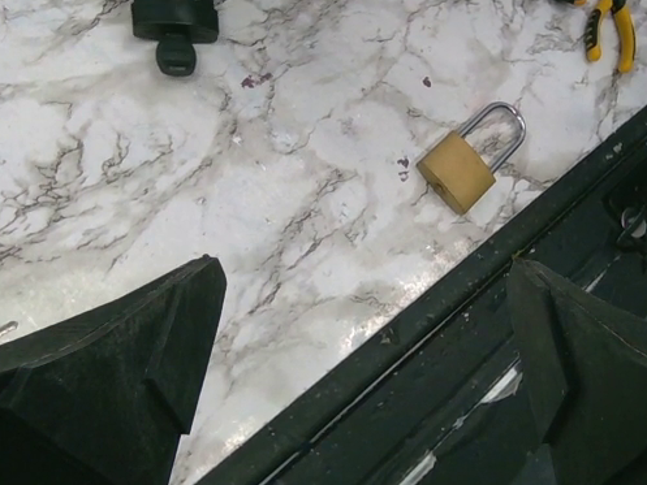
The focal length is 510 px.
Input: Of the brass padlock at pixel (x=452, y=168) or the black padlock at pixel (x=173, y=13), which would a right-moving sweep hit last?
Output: the brass padlock
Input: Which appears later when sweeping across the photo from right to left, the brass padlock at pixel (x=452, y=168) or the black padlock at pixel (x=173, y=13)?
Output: the black padlock
